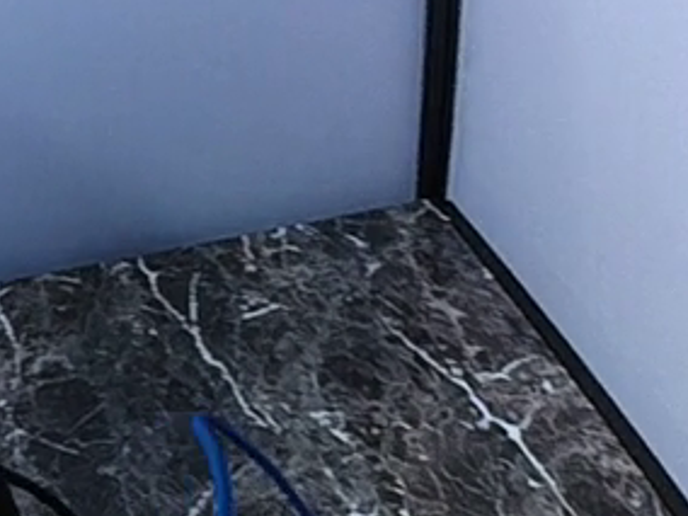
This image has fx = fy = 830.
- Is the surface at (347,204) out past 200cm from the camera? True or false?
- False
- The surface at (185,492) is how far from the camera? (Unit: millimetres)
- Maybe 632mm.
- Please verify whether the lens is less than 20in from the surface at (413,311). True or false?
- False
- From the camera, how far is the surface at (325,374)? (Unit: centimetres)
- I'd say 75cm.
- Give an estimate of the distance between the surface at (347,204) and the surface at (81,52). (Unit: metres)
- Looks like 0.38m.
